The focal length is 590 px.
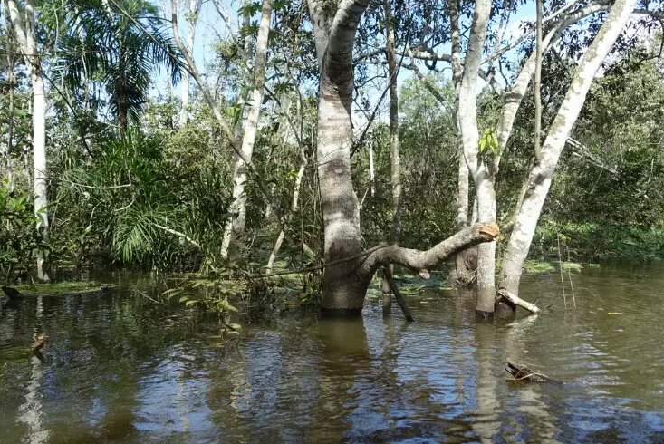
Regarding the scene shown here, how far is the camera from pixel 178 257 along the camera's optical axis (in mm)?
10047

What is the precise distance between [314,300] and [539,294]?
11.8ft

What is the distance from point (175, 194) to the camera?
9269 mm

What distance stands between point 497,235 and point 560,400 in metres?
1.62

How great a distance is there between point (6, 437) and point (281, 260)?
660cm

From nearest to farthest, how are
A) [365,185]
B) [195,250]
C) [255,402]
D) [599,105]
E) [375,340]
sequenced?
[255,402]
[375,340]
[195,250]
[365,185]
[599,105]

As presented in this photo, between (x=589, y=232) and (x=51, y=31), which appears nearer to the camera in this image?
(x=51, y=31)

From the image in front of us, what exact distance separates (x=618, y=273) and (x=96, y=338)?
31.8 feet

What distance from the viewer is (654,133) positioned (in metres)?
22.4

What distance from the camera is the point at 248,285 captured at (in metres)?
7.29

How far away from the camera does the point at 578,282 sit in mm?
10179

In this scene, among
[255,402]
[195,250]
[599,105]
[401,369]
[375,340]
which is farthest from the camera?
[599,105]

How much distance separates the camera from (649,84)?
716 inches

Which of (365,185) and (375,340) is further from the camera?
(365,185)

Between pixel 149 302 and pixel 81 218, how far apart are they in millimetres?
3588

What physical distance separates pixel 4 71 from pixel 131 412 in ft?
47.5

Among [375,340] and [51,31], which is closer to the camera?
[375,340]

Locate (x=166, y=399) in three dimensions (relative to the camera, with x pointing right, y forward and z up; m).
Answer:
(-1.18, 4.32, -1.27)

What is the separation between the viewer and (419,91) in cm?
2836

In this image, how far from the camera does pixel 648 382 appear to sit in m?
4.45

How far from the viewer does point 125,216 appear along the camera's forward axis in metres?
9.15

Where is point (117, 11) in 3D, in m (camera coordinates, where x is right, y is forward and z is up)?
(-4.27, 11.93, 4.20)

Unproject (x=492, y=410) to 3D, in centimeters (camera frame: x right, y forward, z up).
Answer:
(106, 389, -124)
